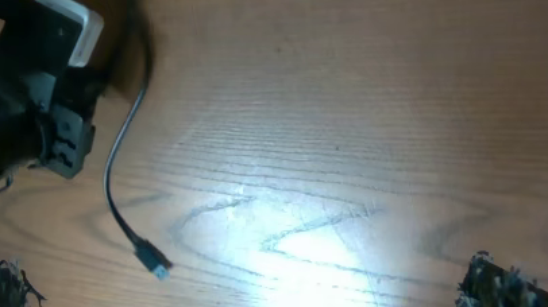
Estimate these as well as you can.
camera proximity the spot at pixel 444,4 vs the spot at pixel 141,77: The spot at pixel 444,4.
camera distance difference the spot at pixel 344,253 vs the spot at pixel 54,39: 12.6 centimetres.
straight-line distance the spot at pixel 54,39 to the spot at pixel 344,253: 29.1 centimetres.
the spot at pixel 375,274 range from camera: 39.8 centimetres.
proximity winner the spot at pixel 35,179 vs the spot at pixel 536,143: The spot at pixel 536,143.
